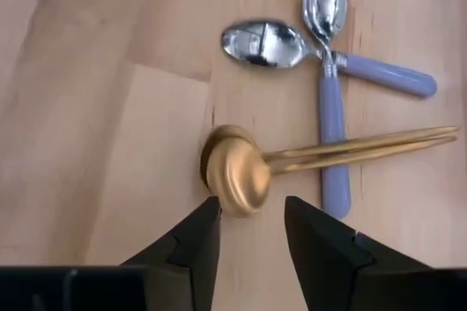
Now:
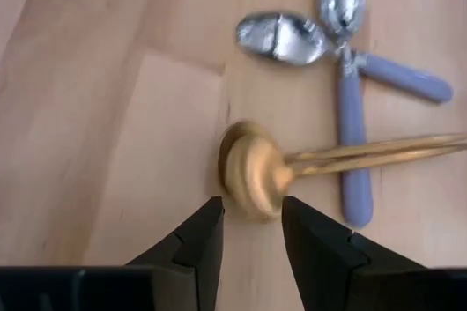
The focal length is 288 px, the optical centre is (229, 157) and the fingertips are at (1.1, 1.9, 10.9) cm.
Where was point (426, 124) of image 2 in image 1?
[410, 118]
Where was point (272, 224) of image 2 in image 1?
[251, 219]
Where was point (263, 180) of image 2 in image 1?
[242, 178]
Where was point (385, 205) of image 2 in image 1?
[365, 198]
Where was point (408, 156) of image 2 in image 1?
[389, 150]
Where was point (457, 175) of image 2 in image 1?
[439, 167]
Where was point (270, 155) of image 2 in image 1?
[249, 155]
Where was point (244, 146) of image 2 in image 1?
[224, 148]
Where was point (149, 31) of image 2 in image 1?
[140, 44]
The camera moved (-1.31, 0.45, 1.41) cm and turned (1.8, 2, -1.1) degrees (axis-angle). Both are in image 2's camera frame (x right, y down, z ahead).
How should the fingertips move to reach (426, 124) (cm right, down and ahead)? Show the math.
Same point in image 1: (410, 118)
Lens distortion: small
Corrected for the turn = (410, 118) rotated by (-1.8, -2, 1.1) degrees = (396, 131)
Disparity in x = 396 - 426 = -30 px
Pixels from centre = 396 - 229 = 167 px
Depth = (focal length × move right - pixels from centre × move ahead) / disparity = (288 × (-1.31) - 167 × 1.41) / (-30) = (-377.28 - 235.47) / (-30) = -612.75 / (-30) = 20.4 cm
Right of the camera ≈ 14.2 cm
Down from the camera ≈ -2.4 cm
Offset = (right, down, depth) - fingertips = (14.2, -2.4, 20.4) - (1.1, 1.9, 10.9) = (13.1, -4.3, 9.5) cm
Between the fingers? no
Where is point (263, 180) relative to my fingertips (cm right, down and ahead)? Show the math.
Same point in image 1: (242, 178)
Lens distortion: small
Corrected for the turn = (242, 178) rotated by (-1.8, -2, 1.1) degrees = (231, 187)
Disparity in x = 231 - 263 = -32 px
Pixels from centre = 231 - 229 = 2 px
Depth = (focal length × move right - pixels from centre × move ahead) / disparity = (288 × (-1.31) - 2 × 1.41) / (-32) = (-377.28 - 2.82) / (-32) = -380.1 / (-32) = 11.9 cm
Right of the camera = (x - centre x) × depth / focal length = (263 - 229) × 11.9 / 288 = 1.4 cm
Down from the camera = (y - centre y) × depth / focal length = (180 - 157) × 11.9 / 288 = 1.0 cm
Offset = (right, down, depth) - fingertips = (1.4, 1.0, 11.9) - (1.1, 1.9, 10.9) = (0.3, -0.9, 1.0) cm
Between the fingers? maybe
